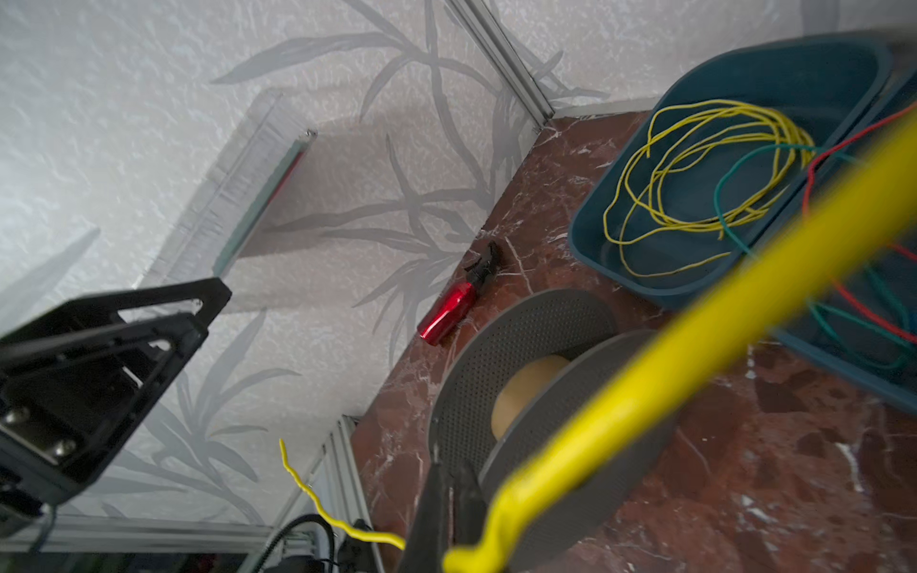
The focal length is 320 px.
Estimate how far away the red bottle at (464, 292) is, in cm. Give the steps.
True size ≈ 18.1 cm
Edge pixels: (423, 339), (498, 255)
Size in pixels = √((498 − 423)² + (339 − 255)²) = 113 px
Depth = focal length × true size ÷ size in pixels = 320 × 18.1 ÷ 113 = 51.3 cm
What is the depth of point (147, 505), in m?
0.589
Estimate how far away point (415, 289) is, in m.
0.682
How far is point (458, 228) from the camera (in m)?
0.679
